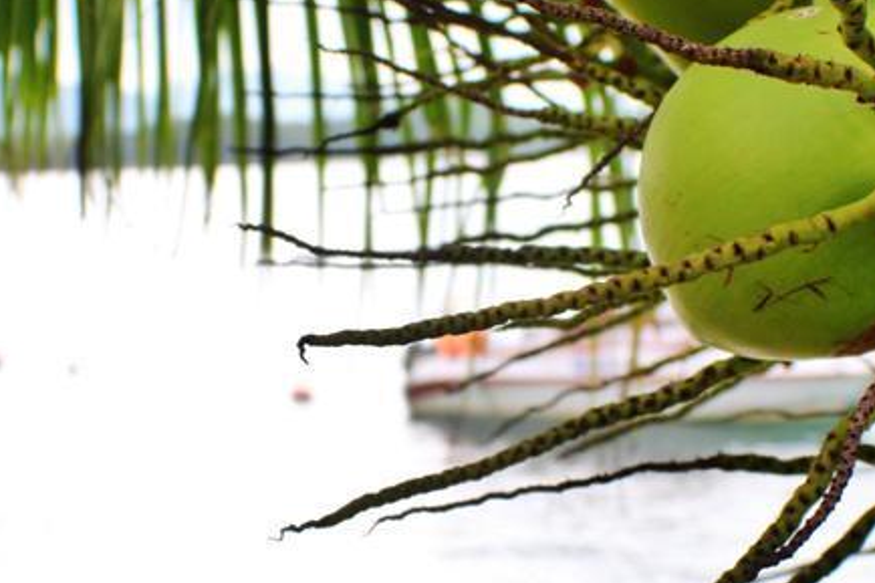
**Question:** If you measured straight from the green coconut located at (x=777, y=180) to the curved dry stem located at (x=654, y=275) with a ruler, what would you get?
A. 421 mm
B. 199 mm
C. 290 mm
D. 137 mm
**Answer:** D. 137 mm

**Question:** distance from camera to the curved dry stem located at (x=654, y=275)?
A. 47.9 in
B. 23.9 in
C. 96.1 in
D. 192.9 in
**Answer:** A. 47.9 in

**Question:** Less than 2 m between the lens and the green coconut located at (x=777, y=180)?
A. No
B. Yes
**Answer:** B. Yes

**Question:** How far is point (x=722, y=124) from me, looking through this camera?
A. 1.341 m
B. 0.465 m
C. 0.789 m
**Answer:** A. 1.341 m

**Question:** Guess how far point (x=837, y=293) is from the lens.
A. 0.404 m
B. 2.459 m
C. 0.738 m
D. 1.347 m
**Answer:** D. 1.347 m

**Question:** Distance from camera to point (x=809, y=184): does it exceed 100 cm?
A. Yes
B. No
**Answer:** A. Yes

